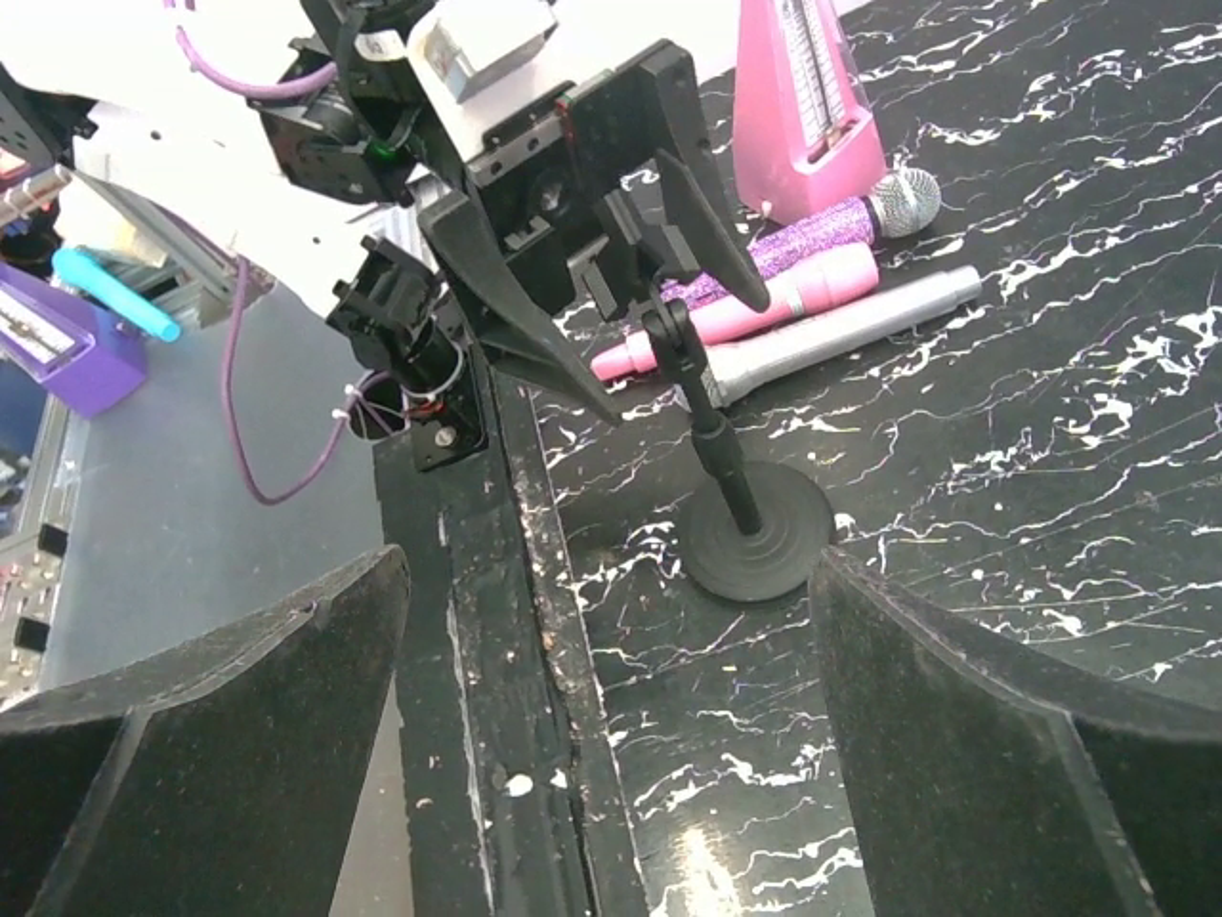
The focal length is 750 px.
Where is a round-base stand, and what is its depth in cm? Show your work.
Position in the image: (766, 564)
Opposite edges: (678, 533), (833, 533)
Apparent span = 833 - 678 = 155 px
Actual span ≈ 10.7 cm
Depth = focal length × actual span / apparent span = 750 × 10.7 / 155 = 51.8 cm
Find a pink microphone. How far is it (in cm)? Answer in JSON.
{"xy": [825, 281], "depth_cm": 56.6}
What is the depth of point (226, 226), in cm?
52.9
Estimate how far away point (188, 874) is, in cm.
7.4
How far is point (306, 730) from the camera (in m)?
0.10
